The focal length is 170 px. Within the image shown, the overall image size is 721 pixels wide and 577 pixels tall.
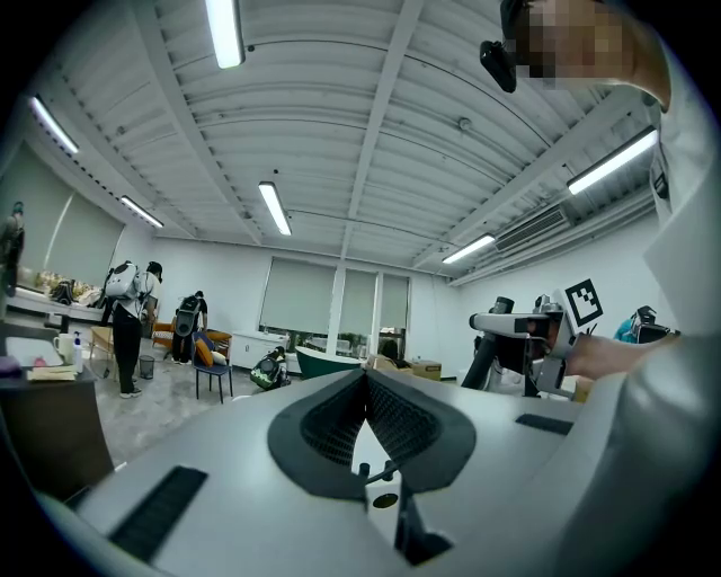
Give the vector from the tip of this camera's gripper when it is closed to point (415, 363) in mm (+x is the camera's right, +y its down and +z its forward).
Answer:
(1072, 1501, 3120)

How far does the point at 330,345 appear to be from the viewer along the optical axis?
137.47 inches

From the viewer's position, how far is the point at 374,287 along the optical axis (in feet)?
13.283

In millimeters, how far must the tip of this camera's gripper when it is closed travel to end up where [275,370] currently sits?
2500

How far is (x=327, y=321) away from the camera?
12.121 feet

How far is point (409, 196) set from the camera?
2.038 meters

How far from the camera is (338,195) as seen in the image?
2.144 meters

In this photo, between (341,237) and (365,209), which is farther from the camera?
(341,237)

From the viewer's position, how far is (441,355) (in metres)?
3.914

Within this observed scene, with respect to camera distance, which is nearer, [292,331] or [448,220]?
[448,220]

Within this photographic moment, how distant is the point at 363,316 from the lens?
12.658ft

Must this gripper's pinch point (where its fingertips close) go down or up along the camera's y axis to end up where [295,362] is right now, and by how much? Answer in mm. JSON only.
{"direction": "down", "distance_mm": 1492}

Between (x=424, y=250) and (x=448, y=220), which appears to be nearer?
(x=448, y=220)

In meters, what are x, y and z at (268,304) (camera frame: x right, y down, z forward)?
(-2.064, 0.379, 3.461)

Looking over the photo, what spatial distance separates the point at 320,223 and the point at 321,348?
260.1cm

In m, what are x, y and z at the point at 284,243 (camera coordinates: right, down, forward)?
(-1.699, -0.956, 3.458)

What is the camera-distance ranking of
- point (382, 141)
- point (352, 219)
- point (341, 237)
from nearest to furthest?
point (382, 141)
point (352, 219)
point (341, 237)

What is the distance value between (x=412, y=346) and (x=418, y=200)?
10.285 ft

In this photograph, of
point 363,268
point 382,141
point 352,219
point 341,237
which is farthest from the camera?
point 363,268

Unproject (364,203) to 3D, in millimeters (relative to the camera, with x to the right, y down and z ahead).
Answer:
(29, -1200, 2269)

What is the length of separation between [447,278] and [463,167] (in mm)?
3413

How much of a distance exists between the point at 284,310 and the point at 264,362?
1646 mm

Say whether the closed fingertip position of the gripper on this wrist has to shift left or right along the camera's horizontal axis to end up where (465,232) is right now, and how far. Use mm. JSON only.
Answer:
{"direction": "right", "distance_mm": 1582}

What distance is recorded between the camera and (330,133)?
1267mm

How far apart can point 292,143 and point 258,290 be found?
300.7 cm

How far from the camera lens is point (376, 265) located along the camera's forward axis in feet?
13.529

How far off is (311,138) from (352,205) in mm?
960
